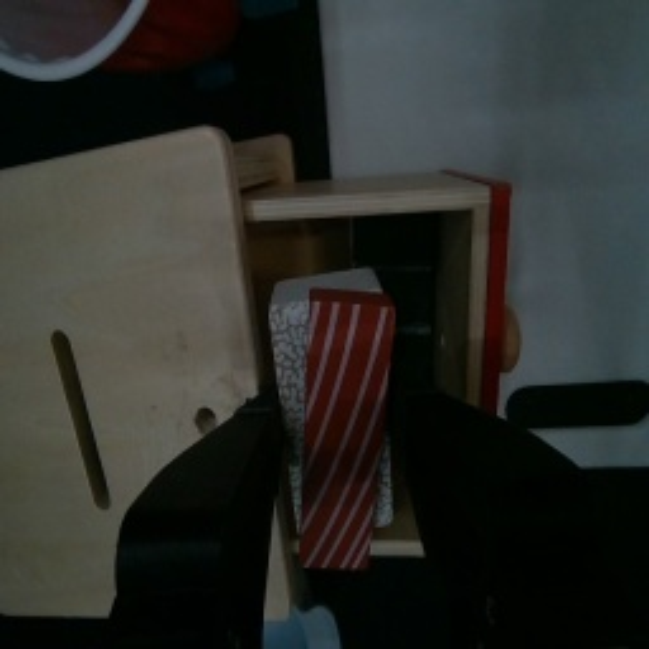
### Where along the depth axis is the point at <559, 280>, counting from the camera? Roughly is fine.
23 cm

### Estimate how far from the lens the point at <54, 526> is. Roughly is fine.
18 cm

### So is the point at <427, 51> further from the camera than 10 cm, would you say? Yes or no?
yes

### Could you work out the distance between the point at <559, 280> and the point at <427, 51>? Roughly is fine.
12 cm

